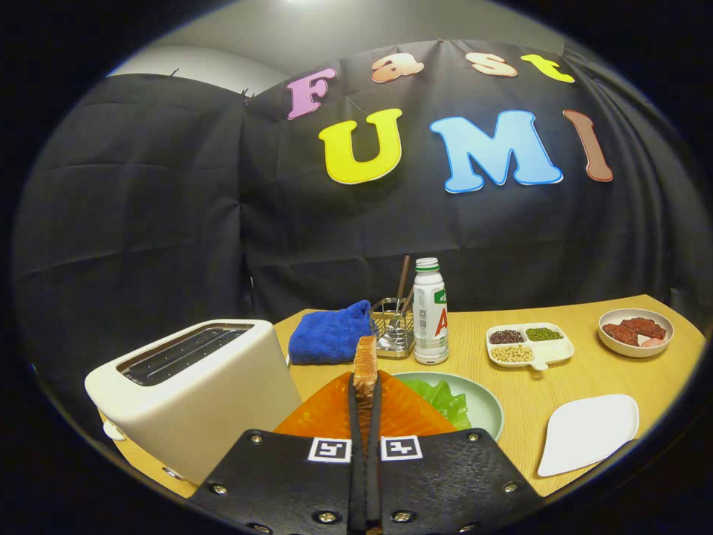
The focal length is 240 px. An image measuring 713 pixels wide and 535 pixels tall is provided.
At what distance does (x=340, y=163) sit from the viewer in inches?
31.03

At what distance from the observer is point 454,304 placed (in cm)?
66.5

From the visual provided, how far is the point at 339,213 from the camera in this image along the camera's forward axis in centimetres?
81.7

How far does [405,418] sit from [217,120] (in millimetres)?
1416

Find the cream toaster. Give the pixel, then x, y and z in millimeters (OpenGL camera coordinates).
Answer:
(200, 390), at (-112, -97, -124)

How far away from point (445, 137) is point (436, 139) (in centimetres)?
3.2

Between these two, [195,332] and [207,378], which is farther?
[195,332]

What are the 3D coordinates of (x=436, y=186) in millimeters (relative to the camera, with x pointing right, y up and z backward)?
(230, 272, -648)

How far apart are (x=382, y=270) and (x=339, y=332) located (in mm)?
351

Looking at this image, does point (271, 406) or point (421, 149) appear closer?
point (271, 406)

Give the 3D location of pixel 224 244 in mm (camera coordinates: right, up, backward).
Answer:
(-597, 122, -984)

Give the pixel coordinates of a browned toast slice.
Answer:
(367, 364)

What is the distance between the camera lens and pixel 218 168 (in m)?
0.92

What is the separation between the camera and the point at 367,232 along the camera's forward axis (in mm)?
778

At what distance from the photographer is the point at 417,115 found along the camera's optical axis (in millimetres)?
635

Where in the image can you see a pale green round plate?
(489, 404)

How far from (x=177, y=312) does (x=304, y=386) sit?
0.74m

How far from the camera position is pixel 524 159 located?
494 mm

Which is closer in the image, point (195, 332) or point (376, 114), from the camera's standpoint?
point (195, 332)

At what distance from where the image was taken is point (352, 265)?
0.82 meters
